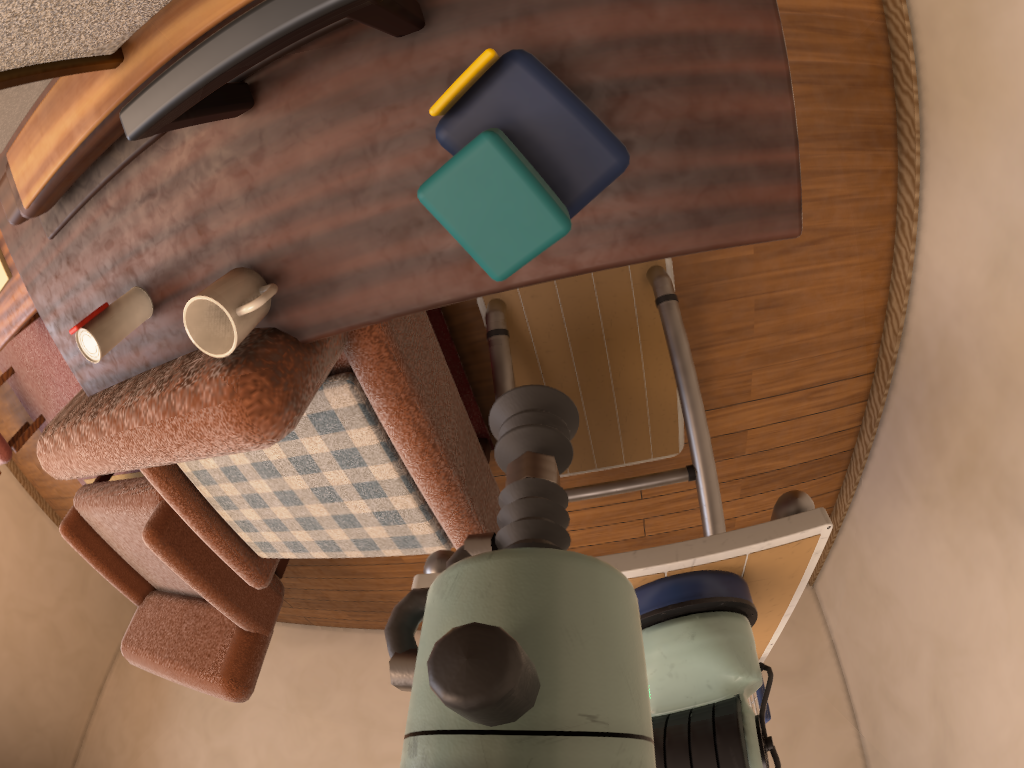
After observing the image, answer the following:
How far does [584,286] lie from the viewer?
3.669ft

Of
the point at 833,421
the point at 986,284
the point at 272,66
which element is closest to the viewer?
the point at 272,66

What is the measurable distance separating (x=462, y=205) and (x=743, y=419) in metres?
1.550

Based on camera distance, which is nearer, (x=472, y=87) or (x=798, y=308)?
(x=472, y=87)

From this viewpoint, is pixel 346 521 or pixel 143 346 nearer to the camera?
pixel 143 346

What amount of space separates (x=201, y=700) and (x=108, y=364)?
3.486 meters

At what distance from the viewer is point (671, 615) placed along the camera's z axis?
394 mm

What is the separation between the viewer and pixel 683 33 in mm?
335

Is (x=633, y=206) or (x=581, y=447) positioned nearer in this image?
(x=633, y=206)

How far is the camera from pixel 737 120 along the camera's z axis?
0.382 meters

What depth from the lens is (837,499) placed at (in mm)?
1788

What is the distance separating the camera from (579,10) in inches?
13.06

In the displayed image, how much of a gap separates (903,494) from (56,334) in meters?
2.566

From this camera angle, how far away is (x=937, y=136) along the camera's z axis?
28.34 inches

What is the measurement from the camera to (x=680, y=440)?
1406 mm

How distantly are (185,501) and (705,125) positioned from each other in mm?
1494

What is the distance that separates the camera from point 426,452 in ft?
2.789

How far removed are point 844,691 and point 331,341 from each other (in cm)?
282.1

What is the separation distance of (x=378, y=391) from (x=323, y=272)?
11.57 inches

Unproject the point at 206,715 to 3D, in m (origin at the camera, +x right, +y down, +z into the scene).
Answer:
(-2.328, 2.526, 2.219)

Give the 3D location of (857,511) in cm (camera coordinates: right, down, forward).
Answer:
(161.3, 59.5, 162.1)

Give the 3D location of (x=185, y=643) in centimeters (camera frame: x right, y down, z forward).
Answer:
(-155.1, 123.3, 150.1)

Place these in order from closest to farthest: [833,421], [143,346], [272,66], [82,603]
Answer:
[272,66] < [143,346] < [833,421] < [82,603]
